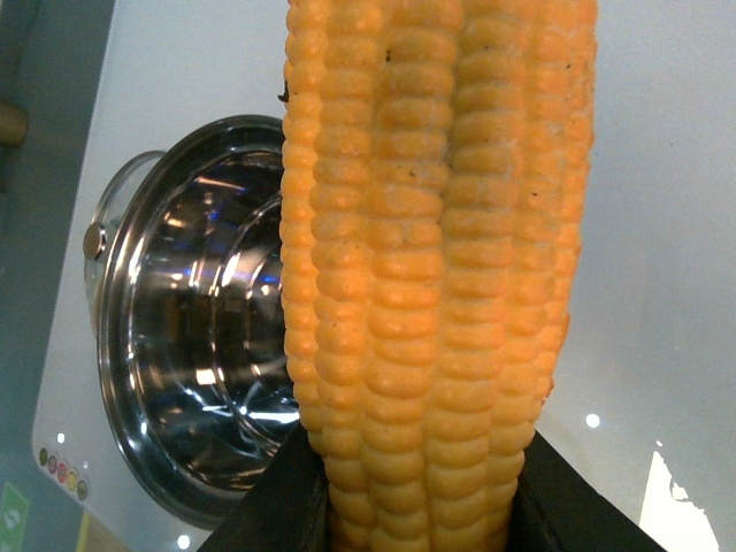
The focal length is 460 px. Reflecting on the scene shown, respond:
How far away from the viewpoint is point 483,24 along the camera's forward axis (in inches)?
2.36

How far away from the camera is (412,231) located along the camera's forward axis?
62 mm

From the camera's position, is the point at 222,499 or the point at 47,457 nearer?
the point at 222,499

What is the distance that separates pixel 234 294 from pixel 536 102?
13.28 inches

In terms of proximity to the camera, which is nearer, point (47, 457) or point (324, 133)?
point (324, 133)

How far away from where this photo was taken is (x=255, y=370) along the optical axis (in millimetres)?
370

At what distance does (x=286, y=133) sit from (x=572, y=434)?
28.1cm

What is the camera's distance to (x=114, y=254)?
33.7cm

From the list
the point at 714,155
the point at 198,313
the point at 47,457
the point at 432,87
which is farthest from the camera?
the point at 47,457

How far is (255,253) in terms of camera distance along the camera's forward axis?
37.3cm

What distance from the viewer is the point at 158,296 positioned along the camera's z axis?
34.4 centimetres

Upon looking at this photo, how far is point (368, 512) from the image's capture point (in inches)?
2.64

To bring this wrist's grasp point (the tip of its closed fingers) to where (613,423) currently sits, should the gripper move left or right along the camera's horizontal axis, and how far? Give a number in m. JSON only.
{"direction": "right", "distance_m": 0.139}

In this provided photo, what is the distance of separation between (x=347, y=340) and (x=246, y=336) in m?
0.326

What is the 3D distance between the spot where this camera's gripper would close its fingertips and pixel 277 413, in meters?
0.283

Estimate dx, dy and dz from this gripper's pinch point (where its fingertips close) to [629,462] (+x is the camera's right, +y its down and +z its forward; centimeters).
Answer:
(14.6, 8.4, 16.6)

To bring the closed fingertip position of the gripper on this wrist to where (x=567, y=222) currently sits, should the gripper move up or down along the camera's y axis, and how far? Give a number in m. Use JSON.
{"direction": "up", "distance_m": 0.031}

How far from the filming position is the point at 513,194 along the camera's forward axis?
0.202 ft

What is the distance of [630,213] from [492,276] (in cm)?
26.4

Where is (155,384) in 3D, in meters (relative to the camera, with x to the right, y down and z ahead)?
(-0.156, 0.076, 0.334)

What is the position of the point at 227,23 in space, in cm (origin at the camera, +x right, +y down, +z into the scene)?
(-15.4, -28.2, 49.6)

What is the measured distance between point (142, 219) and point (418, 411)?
1.049 ft

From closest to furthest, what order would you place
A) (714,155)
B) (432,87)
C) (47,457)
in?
(432,87), (714,155), (47,457)

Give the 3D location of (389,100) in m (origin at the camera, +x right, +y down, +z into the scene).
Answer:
(0.003, -0.025, 0.062)

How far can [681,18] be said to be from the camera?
27.6 centimetres

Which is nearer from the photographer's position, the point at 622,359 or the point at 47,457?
the point at 622,359

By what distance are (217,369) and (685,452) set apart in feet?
1.034
